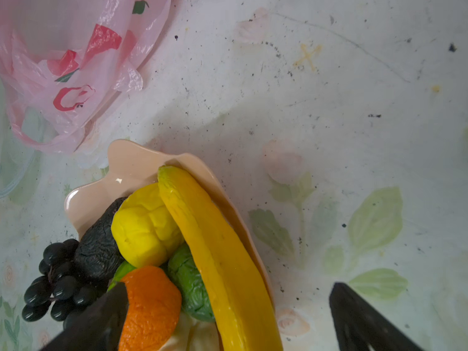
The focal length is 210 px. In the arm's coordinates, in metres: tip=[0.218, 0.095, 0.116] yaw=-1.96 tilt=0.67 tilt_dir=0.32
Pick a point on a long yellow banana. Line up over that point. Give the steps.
Long yellow banana: at (232, 279)
Where the gripper would land: (257, 263)
Offset right in the picture ≈ -0.011 m
Offset up in the picture ≈ -0.005 m
Picture right, in the arm's axes = (cos(yaw), sin(yaw)) = (cos(-1.96), sin(-1.96)) = (-0.379, -0.925)
Picture up, in the arm's axes = (-sin(yaw), cos(yaw)) = (0.925, -0.379)
Move = offset right × picture right + offset up × picture up = -0.011 × (-0.379, -0.925) + (-0.005) × (0.925, -0.379) = (0.000, 0.012) m
Goal = tip + move = (0.218, 0.095) + (0.000, 0.012) = (0.218, 0.107) m
Length of the move = √(0.000² + 0.012²) = 0.012 m
Already lined up (within 0.02 m)? 0.012 < 0.02, so yes
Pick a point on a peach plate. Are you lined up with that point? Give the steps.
Peach plate: at (135, 162)
Where the gripper would land: (257, 263)
Offset right in the picture ≈ -0.132 m
Offset up in the picture ≈ 0.067 m
Picture right, in the arm's axes = (cos(yaw), sin(yaw)) = (cos(-1.96), sin(-1.96)) = (-0.379, -0.925)
Picture up, in the arm's axes = (-sin(yaw), cos(yaw)) = (0.925, -0.379)
Move = offset right × picture right + offset up × picture up = -0.132 × (-0.379, -0.925) + 0.067 × (0.925, -0.379) = (0.112, 0.097) m
Goal = tip + move = (0.218, 0.095) + (0.112, 0.097) = (0.330, 0.192) m
Length of the move = √(0.112² + 0.097²) = 0.148 m
Lined up (within 0.02 m)? 0.148 ≥ 0.02, so no
